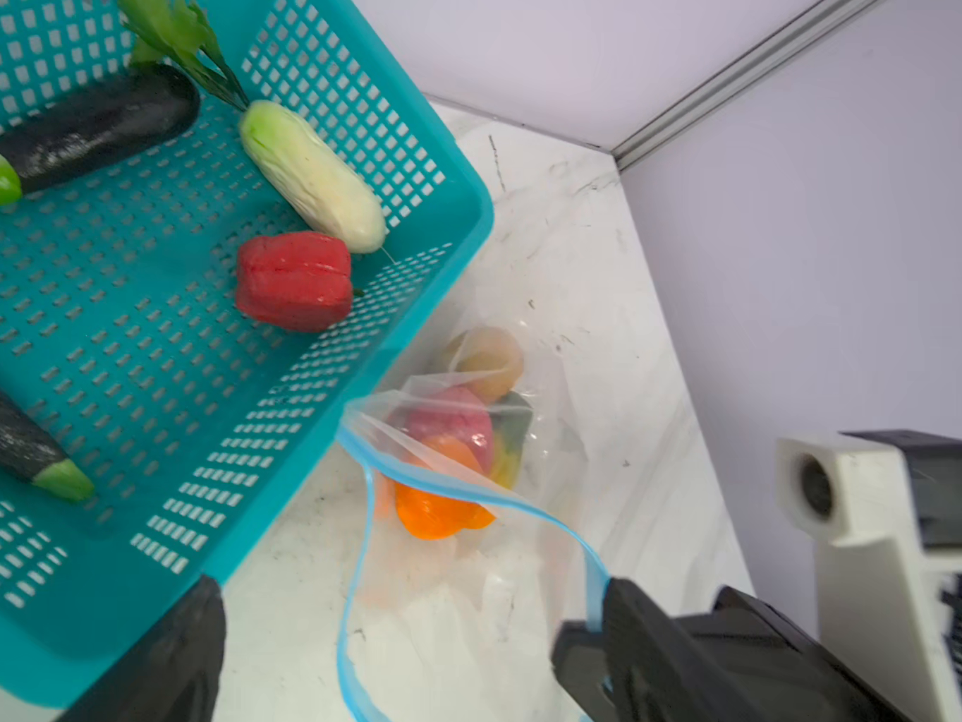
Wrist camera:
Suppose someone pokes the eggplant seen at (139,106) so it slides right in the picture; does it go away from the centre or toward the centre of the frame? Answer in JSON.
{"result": "toward the centre"}
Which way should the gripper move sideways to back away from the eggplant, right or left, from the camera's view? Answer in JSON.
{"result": "right"}
